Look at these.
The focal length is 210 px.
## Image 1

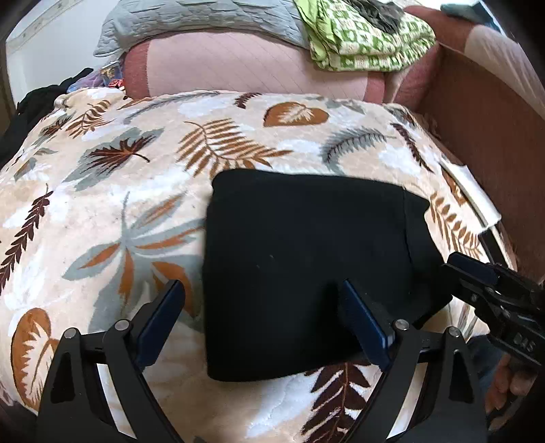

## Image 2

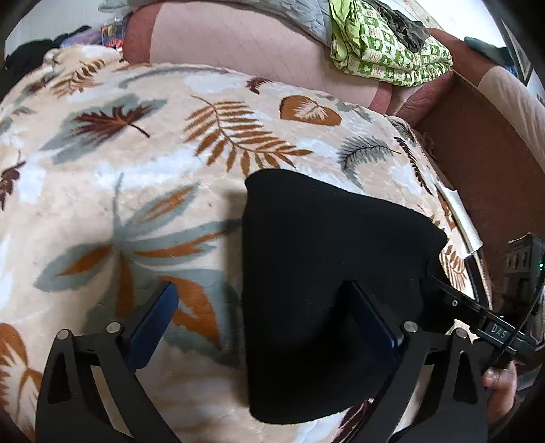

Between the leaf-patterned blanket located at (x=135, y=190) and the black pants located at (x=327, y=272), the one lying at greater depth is the leaf-patterned blanket.
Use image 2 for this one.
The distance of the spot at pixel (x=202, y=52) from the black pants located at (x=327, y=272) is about 51 cm.
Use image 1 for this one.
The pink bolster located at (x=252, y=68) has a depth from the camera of 43 cm.
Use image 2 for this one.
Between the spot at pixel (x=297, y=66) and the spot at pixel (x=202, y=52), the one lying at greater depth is the spot at pixel (x=297, y=66).
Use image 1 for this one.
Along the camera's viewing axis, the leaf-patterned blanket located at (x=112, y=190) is 20 cm out.
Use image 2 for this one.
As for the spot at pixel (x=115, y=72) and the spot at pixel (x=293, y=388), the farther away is the spot at pixel (x=115, y=72).
